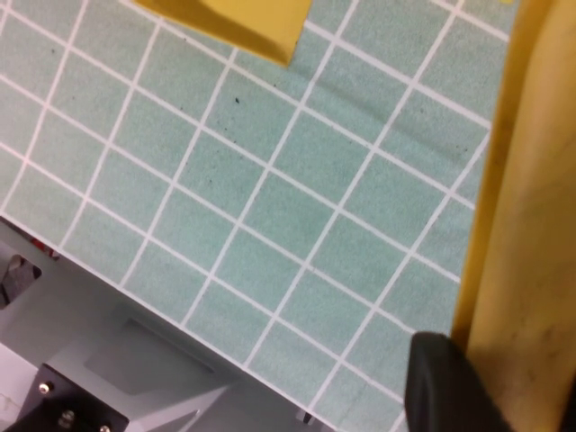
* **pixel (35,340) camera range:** 503 mm.
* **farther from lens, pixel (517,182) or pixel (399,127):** Pixel (399,127).
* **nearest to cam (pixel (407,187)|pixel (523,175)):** Pixel (523,175).
